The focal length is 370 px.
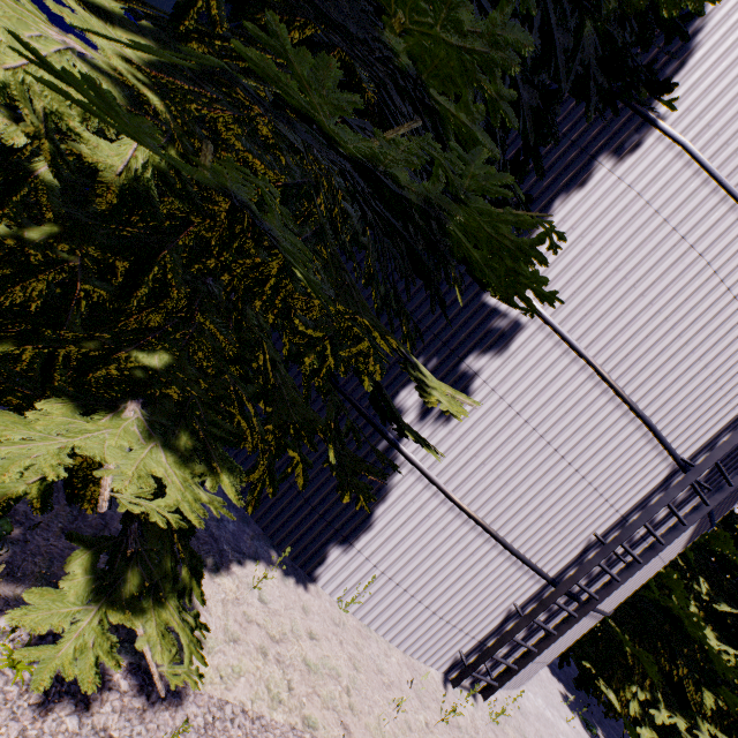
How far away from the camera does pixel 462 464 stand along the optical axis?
611 cm

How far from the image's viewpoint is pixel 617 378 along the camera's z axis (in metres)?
5.88

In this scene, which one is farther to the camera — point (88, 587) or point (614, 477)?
point (614, 477)

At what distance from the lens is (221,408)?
3.86 meters

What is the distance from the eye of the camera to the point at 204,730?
359 cm

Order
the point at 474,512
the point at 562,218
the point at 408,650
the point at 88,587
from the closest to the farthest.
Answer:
the point at 88,587, the point at 562,218, the point at 474,512, the point at 408,650

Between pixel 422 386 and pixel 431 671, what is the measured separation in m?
6.29

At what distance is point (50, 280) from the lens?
314cm

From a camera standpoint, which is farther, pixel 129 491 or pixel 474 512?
pixel 474 512

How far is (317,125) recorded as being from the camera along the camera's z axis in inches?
88.6

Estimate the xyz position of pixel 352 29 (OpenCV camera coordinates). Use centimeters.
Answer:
(-13, -268, 291)

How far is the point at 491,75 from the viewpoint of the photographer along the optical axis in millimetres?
2289

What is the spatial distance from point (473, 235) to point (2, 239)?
3988 mm

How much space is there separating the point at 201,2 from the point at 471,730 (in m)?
10.6

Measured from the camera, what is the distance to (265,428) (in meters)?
4.71

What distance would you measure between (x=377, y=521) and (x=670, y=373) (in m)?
5.34

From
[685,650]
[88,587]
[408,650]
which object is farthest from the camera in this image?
[685,650]

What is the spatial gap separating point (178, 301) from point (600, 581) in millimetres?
8929

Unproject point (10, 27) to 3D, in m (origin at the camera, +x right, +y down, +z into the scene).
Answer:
(-1.84, -1.76, 1.89)

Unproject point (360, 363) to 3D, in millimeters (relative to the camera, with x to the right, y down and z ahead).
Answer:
(-87, -52, 3707)

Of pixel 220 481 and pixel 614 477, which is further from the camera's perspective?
pixel 614 477

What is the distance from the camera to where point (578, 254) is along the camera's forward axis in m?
5.66

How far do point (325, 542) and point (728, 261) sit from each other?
777 cm
